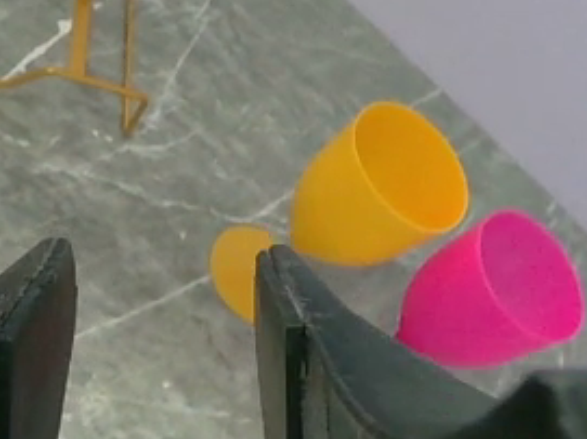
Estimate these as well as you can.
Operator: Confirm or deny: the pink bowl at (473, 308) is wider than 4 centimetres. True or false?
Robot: true
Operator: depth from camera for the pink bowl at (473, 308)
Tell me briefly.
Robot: The camera is 47.6 centimetres from the pink bowl at (473, 308).
